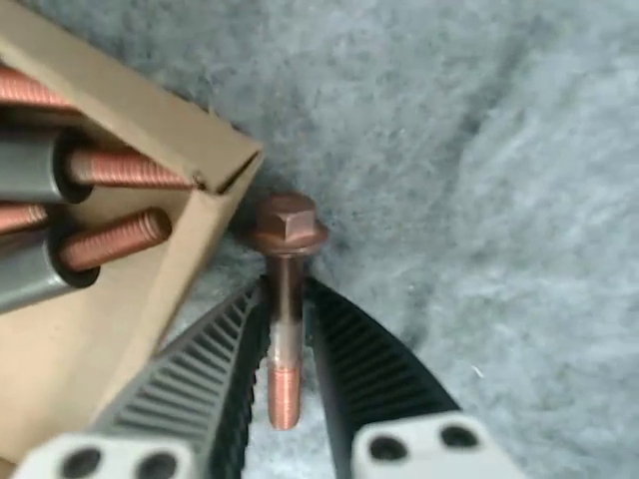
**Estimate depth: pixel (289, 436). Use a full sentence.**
From the viewpoint of this photo, pixel (289, 436) is 0.146 meters away.

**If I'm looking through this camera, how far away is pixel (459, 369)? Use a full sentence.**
Relative to the camera, pixel (459, 369) sits at a depth of 0.129 meters.

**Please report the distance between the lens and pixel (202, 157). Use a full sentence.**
The z-distance from the camera to pixel (202, 157) is 0.079 meters.

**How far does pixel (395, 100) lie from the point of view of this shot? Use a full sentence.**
In this image, the depth of pixel (395, 100) is roughly 0.104 meters.

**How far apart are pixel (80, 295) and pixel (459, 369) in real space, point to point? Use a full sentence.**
In the real scene, pixel (80, 295) and pixel (459, 369) are separated by 0.113 meters, point to point.

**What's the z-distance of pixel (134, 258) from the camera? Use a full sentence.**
Relative to the camera, pixel (134, 258) sits at a depth of 0.127 meters.

